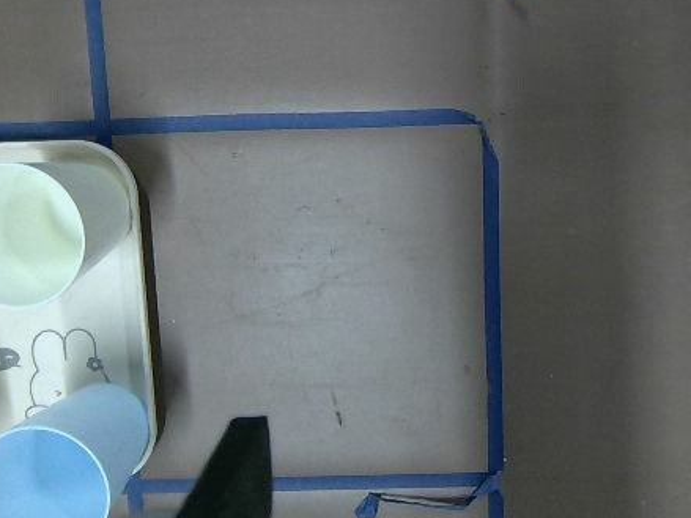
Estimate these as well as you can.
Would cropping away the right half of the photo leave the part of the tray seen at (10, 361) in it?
yes
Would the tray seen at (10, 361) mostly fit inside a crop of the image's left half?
yes
